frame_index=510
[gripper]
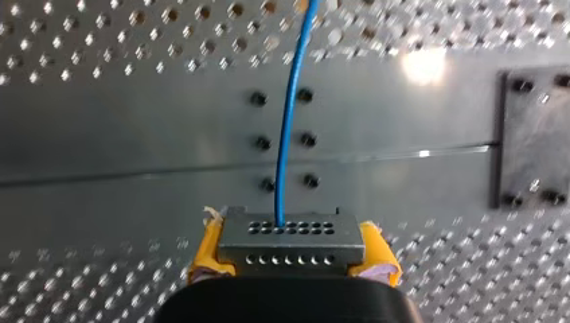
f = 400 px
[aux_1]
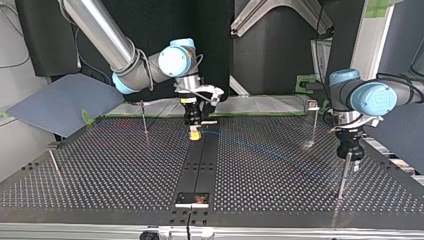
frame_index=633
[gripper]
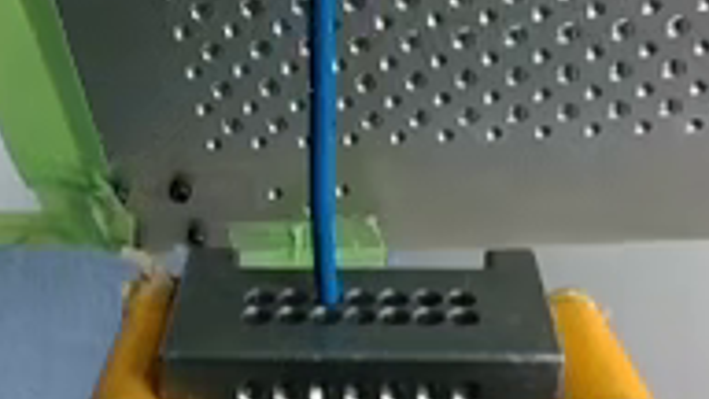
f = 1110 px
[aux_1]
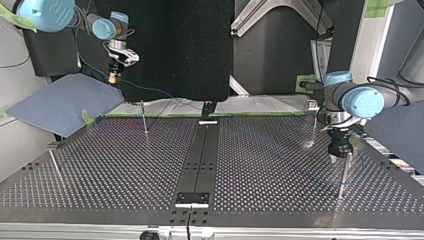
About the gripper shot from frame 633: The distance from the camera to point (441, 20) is 16.3 inches.
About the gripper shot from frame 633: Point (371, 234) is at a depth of 19.2 inches.
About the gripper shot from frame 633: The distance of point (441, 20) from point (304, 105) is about 2.7 inches.
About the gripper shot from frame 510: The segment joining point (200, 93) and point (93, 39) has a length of 2.8 inches.
